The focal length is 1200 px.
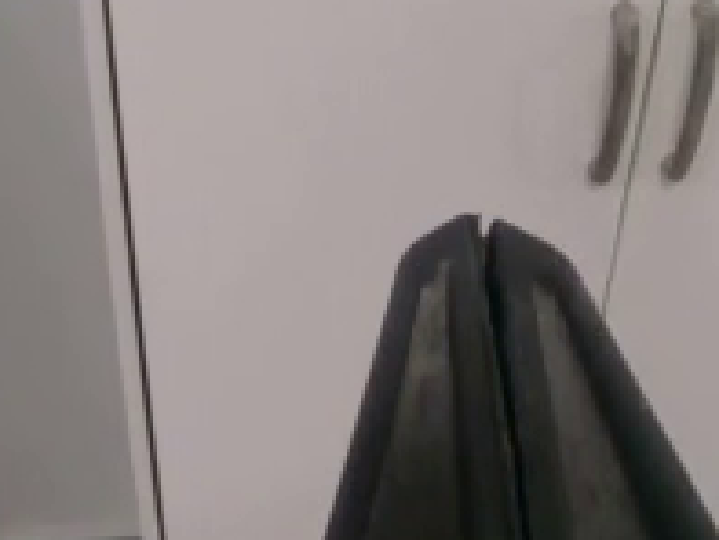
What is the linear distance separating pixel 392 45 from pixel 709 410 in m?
0.384

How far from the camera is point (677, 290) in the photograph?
74.0cm

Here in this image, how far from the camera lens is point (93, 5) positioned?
21.13 inches

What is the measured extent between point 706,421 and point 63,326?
1.773 feet

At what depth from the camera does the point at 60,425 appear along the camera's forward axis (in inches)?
43.18

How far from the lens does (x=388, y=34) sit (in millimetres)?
575

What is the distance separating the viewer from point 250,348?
0.673 m

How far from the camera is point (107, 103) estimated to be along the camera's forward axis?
56.8 cm

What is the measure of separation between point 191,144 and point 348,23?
0.098 m

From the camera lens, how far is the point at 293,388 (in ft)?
2.311

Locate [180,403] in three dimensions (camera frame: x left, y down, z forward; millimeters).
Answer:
(103, 78, 691)

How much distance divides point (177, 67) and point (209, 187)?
0.224 ft

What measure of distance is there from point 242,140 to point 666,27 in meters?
0.223

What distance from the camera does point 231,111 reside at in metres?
0.587

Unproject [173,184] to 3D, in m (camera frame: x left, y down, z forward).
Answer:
(0.093, -0.043, 0.606)

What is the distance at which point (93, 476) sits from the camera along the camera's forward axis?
45.00 inches

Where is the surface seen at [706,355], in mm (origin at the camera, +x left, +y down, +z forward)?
(-229, 57, 779)
